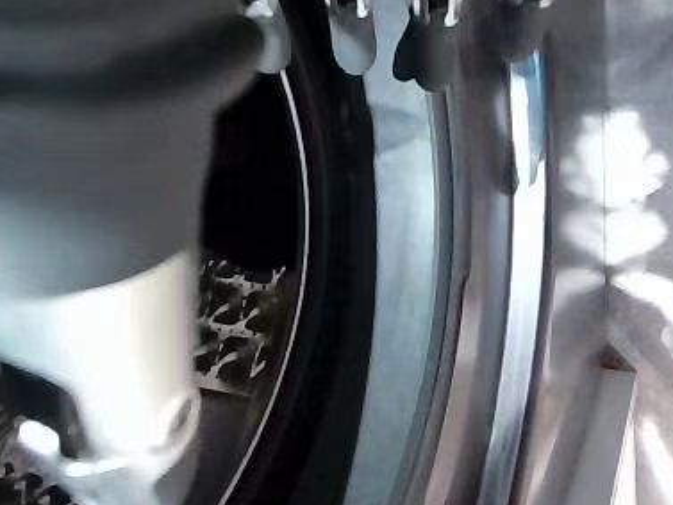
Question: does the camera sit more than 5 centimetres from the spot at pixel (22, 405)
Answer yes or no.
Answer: yes

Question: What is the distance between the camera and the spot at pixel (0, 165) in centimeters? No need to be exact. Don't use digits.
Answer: six centimetres

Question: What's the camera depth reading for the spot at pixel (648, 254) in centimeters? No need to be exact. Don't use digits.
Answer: fifty-eight centimetres

